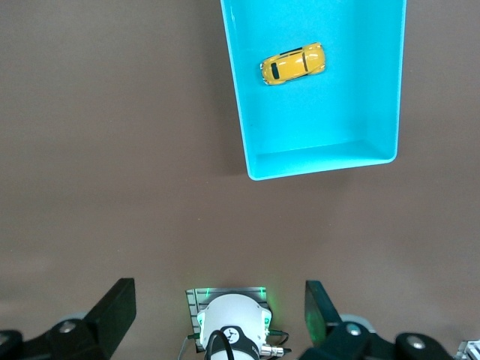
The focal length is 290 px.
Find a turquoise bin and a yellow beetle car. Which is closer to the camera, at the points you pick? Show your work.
Turquoise bin: pixel (328, 120), depth ≈ 54.1 cm
Yellow beetle car: pixel (305, 60), depth ≈ 47.0 cm
Depths: 47.0 < 54.1
Closer: yellow beetle car
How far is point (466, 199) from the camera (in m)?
0.601
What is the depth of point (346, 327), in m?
0.106
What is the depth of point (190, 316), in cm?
75.1
